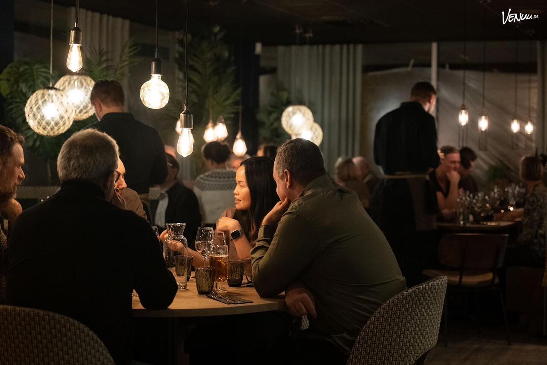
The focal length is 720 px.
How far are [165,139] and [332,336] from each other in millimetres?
7743

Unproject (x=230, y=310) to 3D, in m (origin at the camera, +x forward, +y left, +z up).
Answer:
(2.78, 0.17, -0.50)

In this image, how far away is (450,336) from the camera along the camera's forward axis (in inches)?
246

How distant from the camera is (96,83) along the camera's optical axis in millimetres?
5109

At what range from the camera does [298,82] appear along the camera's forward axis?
1188 cm

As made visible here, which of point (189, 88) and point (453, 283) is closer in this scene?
point (453, 283)

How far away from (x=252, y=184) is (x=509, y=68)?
8.67 meters

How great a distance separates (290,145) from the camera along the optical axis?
3.25m

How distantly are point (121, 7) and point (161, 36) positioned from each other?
1816 mm

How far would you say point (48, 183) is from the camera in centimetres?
789

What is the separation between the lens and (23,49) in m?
8.21

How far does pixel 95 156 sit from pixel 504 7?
661 cm

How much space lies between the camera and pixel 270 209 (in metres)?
3.94

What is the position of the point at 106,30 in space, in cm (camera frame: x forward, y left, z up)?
(914, 212, 193)

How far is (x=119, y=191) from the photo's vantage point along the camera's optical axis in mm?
3986

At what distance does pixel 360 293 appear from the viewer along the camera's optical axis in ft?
9.75

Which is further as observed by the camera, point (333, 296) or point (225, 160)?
point (225, 160)

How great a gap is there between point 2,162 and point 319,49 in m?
8.88

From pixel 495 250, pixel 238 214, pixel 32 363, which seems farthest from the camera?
pixel 495 250

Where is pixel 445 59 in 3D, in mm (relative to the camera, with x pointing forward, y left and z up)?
(11602, -2786, 1982)

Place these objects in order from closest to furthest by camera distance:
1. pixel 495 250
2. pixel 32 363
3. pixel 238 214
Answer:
pixel 32 363, pixel 238 214, pixel 495 250

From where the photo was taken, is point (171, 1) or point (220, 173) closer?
point (220, 173)

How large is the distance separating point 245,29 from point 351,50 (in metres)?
2.18
